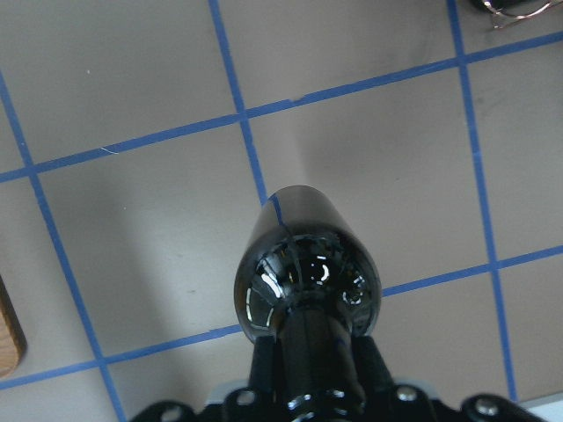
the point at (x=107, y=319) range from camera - 0.484 meters.
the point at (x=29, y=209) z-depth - 0.458 meters.
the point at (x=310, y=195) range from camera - 0.283 meters.
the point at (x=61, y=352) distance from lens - 0.490 meters.
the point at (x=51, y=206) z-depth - 0.458 meters.
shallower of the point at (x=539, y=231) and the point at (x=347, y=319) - The point at (x=347, y=319).
